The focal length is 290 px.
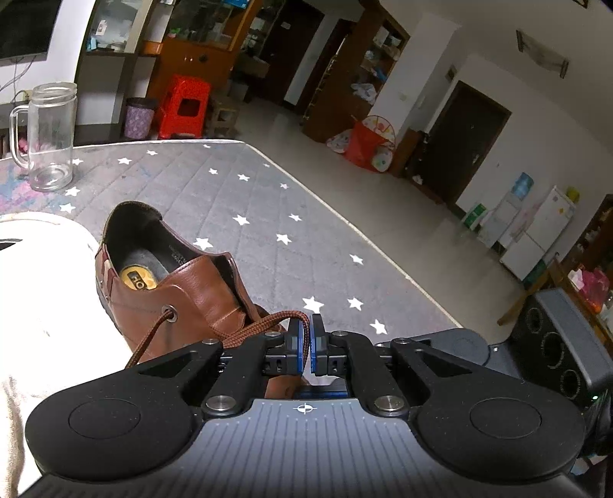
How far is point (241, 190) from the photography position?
48.7cm

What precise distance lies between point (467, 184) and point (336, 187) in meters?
2.73

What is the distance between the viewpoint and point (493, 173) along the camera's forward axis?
3768 millimetres

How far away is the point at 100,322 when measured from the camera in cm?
20.3

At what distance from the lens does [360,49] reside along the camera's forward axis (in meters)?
3.23

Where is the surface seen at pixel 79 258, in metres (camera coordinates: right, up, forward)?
(-0.239, -0.007, 0.235)

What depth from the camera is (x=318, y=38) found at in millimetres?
3900

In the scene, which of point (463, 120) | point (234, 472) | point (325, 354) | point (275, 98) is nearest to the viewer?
point (234, 472)

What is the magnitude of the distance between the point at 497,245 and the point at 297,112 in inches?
157.35

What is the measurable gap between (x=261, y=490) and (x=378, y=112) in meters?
4.62

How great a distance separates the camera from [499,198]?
377.6 cm

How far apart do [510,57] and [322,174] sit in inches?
161.08

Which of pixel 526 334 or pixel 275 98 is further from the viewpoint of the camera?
pixel 275 98

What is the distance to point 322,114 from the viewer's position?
383.6 cm

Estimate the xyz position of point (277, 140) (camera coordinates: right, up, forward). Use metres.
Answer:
(-0.327, 1.326, 3.237)

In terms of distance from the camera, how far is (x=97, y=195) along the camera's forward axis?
0.32 metres

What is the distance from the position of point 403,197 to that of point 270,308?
3655 millimetres

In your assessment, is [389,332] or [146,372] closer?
[146,372]

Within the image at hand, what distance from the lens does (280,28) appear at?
11.835 feet

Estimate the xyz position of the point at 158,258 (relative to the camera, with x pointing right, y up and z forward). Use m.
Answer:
(-0.141, -0.006, 0.251)

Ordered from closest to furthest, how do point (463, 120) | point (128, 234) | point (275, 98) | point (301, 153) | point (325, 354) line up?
point (325, 354) < point (128, 234) < point (301, 153) < point (463, 120) < point (275, 98)

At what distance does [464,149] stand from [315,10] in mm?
3450

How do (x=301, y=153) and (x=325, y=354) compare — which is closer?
(x=325, y=354)
